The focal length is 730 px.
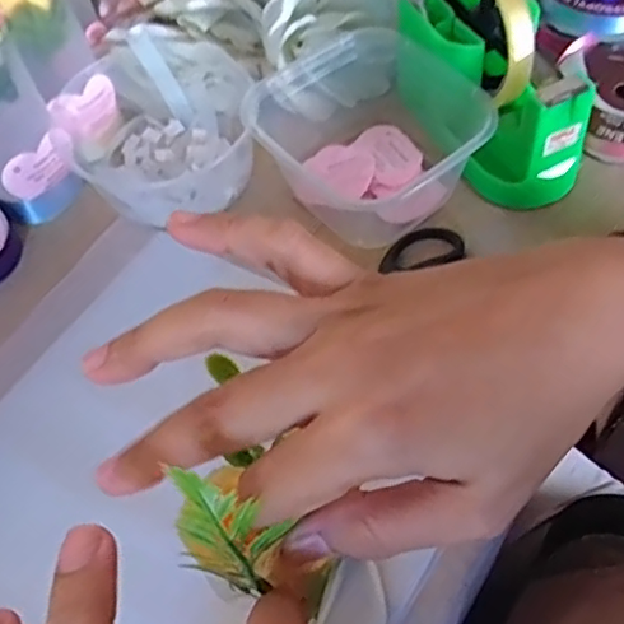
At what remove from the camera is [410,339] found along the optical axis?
0.194 meters

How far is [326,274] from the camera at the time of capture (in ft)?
0.735

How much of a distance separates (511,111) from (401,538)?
31.4cm

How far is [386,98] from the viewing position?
0.487 m

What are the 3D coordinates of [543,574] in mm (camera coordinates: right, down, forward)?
(130, 148, 394)

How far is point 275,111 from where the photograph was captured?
472mm

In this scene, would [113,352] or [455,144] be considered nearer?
[113,352]

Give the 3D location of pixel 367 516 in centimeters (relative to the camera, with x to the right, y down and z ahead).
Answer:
(1.6, 5.7, 20.4)

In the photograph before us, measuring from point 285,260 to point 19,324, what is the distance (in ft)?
0.821

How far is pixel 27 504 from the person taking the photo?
1.205 ft

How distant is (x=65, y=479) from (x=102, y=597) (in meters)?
0.208

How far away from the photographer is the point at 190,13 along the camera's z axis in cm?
47.7

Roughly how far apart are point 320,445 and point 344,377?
0.73 inches

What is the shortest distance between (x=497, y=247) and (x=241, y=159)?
0.165 metres

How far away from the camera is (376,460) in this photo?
183 millimetres

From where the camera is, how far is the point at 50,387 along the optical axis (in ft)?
1.293

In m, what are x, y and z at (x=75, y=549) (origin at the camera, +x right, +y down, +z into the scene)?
(-0.054, 0.055, 0.179)

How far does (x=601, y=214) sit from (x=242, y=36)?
0.257m

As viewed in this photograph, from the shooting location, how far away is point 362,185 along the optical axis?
0.446 metres

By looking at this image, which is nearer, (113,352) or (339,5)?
(113,352)
